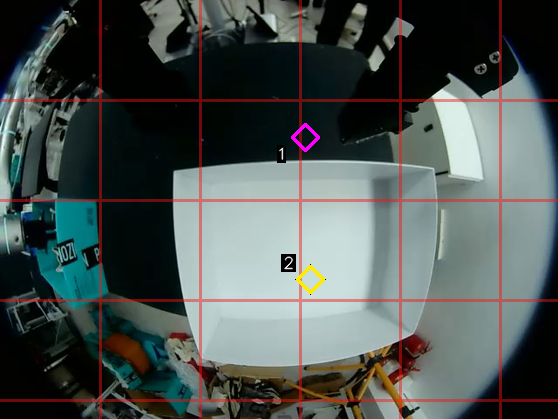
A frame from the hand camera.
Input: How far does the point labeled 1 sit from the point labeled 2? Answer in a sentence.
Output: The distance from the point labeled 2 to the point labeled 1 is 27.9cm.
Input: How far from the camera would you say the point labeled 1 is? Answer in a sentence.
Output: The point labeled 1 has a depth from the camera of 34.4cm.
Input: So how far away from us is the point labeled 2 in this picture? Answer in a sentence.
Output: The z-distance from the camera to the point labeled 2 is 33.9cm.
